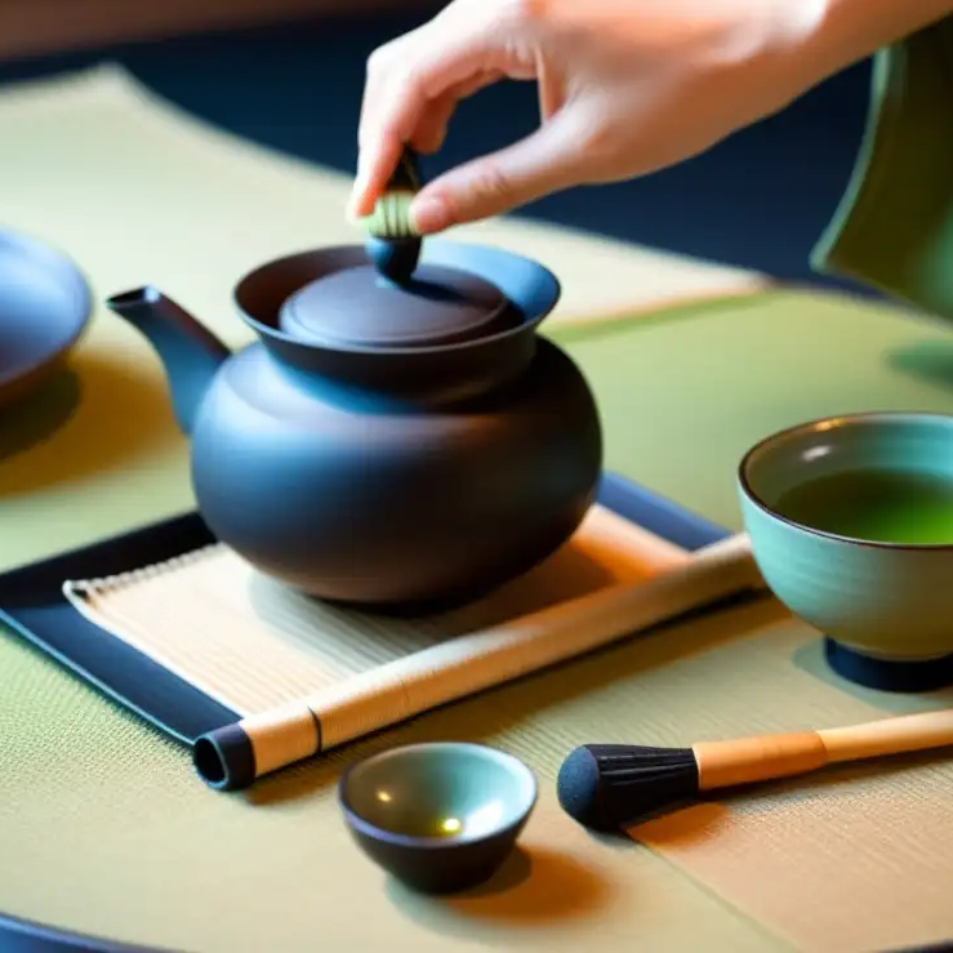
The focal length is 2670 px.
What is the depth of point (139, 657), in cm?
98.8
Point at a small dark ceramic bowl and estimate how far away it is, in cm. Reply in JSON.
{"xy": [439, 811], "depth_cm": 86.9}
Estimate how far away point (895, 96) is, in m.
1.25
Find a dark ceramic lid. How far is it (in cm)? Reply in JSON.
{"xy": [395, 307], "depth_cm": 97.7}
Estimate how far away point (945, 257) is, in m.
1.25
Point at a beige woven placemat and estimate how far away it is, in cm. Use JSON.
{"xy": [328, 637], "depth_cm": 100.4}
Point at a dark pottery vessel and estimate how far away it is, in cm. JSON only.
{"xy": [384, 423], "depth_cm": 96.4}
